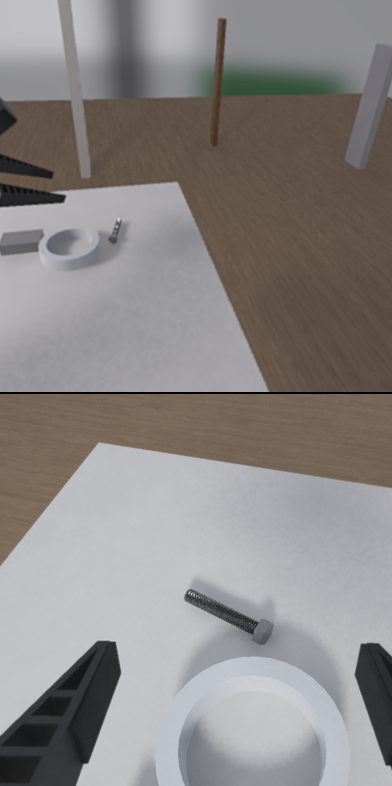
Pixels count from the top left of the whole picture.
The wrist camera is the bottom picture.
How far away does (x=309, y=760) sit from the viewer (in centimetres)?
22.3

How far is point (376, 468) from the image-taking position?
63.93 inches

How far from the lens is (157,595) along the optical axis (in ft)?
0.997

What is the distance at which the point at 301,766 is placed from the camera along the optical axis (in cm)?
22.2

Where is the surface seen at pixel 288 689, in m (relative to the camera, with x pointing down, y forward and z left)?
(0.056, 0.229, -0.052)

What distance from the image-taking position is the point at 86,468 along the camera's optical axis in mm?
400

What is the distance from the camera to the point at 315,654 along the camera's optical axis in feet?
0.845

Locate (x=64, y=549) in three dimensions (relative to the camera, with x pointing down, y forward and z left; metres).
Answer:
(-0.032, 0.344, 0.104)

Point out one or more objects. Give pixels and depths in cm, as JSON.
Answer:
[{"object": "bolt", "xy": [231, 616], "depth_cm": 27.1}]

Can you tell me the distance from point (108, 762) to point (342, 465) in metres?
1.680

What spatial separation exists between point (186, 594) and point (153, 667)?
0.175 feet

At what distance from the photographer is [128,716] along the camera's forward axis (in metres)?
0.256

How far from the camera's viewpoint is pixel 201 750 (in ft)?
0.777

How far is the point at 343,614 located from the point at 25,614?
22.4 cm
